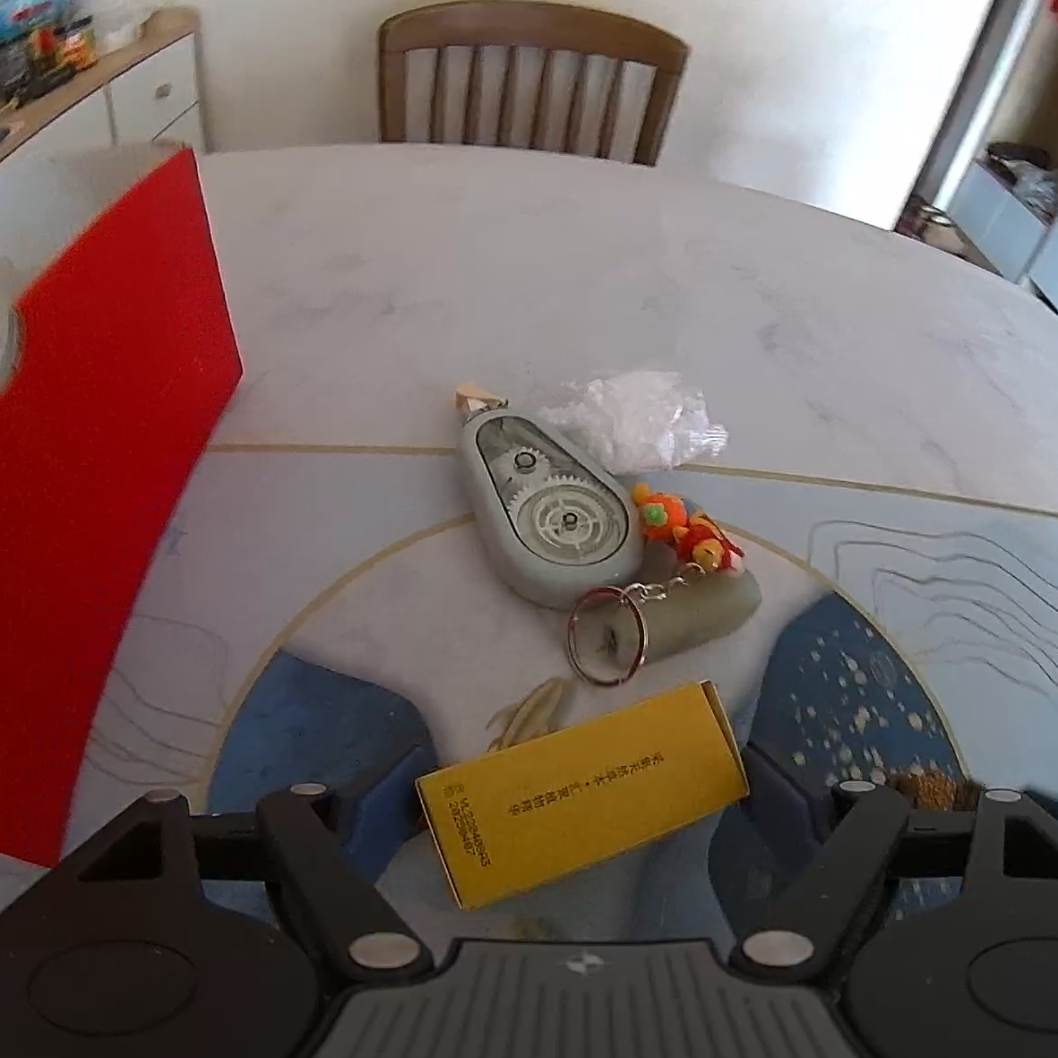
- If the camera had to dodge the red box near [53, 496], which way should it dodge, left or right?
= right
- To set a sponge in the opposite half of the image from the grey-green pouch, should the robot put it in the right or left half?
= left
